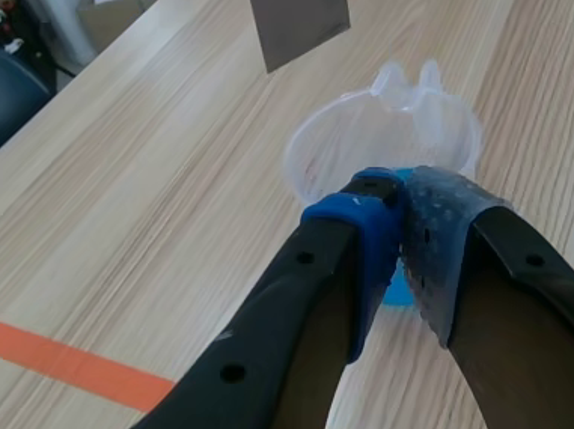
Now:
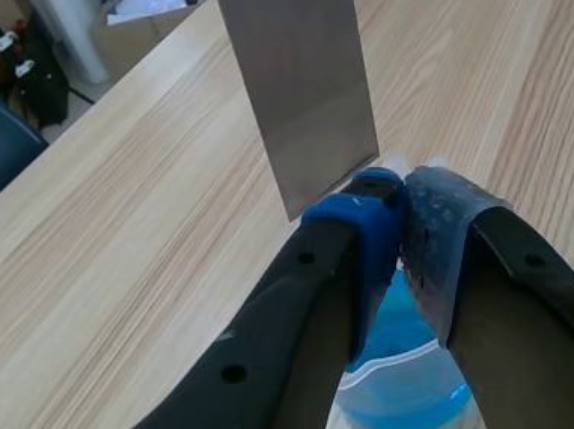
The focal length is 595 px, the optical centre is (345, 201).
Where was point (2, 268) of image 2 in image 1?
[22, 198]
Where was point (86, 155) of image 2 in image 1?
[95, 99]
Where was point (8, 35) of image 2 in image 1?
out of view
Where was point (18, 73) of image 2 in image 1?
[7, 52]
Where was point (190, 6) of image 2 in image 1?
out of view
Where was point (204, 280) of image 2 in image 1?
[215, 197]
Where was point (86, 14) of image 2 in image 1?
out of view
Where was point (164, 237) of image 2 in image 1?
[176, 163]
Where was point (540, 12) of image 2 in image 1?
out of view
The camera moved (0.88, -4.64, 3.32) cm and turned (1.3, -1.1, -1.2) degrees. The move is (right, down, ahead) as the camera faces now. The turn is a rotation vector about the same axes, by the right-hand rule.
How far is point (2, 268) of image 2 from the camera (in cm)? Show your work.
Match in image 1: (22, 198)
Lens distortion: small
Corrected for the turn = (22, 198) rotated by (-1.3, 1.1, 1.2) degrees = (37, 205)
Parallax in y = 205 - 268 = -63 px
Pixels from centre = 205 - 201 = 4 px
Depth = (focal length · move down - pixels from centre · move ahead) / parallax = (595 · (-4.64) - 4 · 3.32) / (-63) = (-2760.8 - 13.28) / (-63) = -2774.08 / (-63) = 44.0 cm
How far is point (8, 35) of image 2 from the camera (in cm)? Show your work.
Match in image 1: out of view, so can't triangulate
Depth by eye ≈ 185.5 cm
